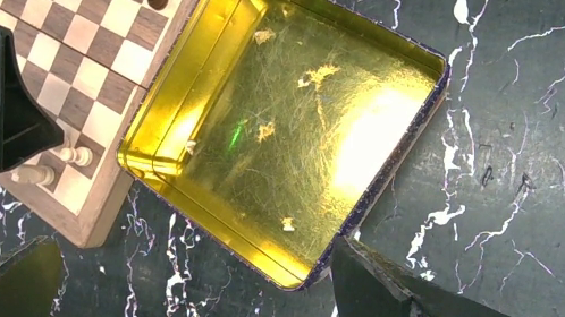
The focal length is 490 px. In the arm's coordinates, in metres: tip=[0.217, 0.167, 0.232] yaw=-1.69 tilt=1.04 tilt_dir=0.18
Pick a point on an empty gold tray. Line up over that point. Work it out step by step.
Empty gold tray: at (281, 118)
Where the gripper would land: (344, 241)
Gap right in the picture ≈ -0.041 m
Gap up in the picture ≈ 0.092 m
Picture right, in the arm's axes = (cos(yaw), sin(yaw)) = (cos(-1.69), sin(-1.69)) = (-0.119, -0.993)
Picture up, in the arm's axes = (-sin(yaw), cos(yaw)) = (0.993, -0.119)
Move = gap right × picture right + gap up × picture up = -0.041 × (-0.119, -0.993) + 0.092 × (0.993, -0.119) = (0.096, 0.030) m
Goal = tip + move = (0.217, 0.167) + (0.096, 0.030) = (0.313, 0.197) m
Distance to move = √(0.096² + 0.030²) = 0.101 m
Lined up already (within 0.02 m)? 0.101 ≥ 0.02, so no
